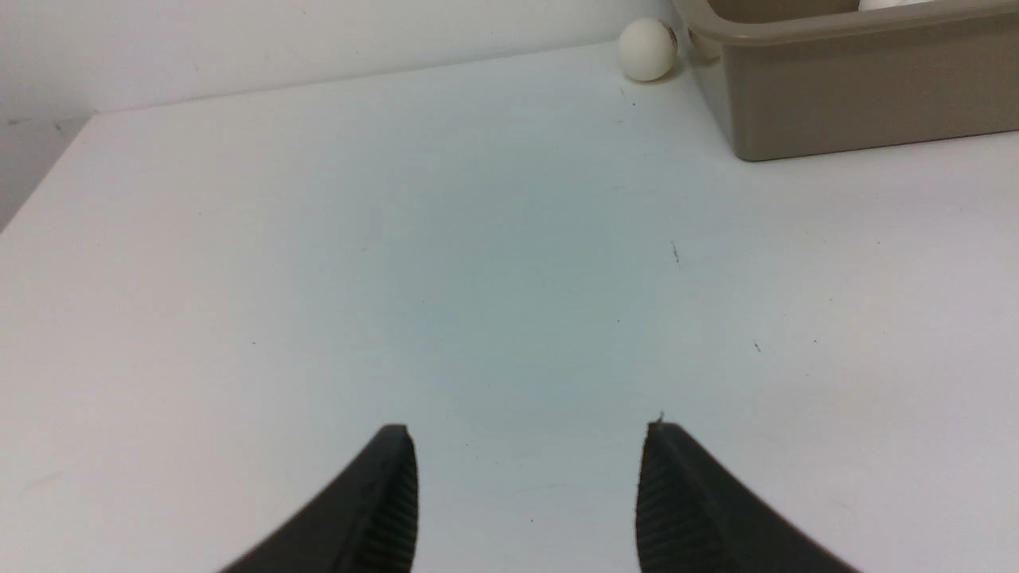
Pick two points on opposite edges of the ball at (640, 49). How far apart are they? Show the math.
Actual size ≈ 3.9 cm
Endpoints: (618, 49), (676, 49)
Apparent size = 676 - 618 = 58 px
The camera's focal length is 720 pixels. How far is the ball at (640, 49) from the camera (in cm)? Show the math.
Depth = focal length × actual size / apparent size = 720 × 3.9 / 58 = 48.4 cm
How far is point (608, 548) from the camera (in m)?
0.255
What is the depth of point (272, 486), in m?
0.292
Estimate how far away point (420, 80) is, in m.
0.562
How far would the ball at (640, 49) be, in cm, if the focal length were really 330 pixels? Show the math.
Depth = focal length × actual size / apparent size = 330 × 3.9 / 58 = 22.2 cm
